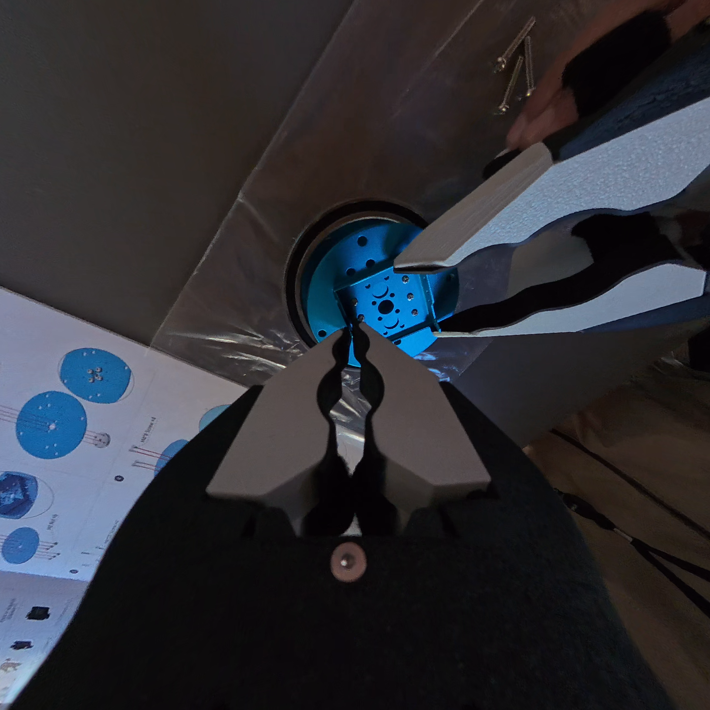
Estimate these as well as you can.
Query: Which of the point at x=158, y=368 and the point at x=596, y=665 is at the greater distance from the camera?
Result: I'd go with the point at x=158, y=368.
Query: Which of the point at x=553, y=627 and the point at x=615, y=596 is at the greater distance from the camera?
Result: I'd go with the point at x=615, y=596.
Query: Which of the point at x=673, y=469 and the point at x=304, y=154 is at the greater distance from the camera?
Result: I'd go with the point at x=673, y=469.
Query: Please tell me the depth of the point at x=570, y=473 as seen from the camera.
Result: Looks like 33.3 cm.
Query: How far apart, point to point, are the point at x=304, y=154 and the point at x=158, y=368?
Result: Best guess: 14.1 cm.
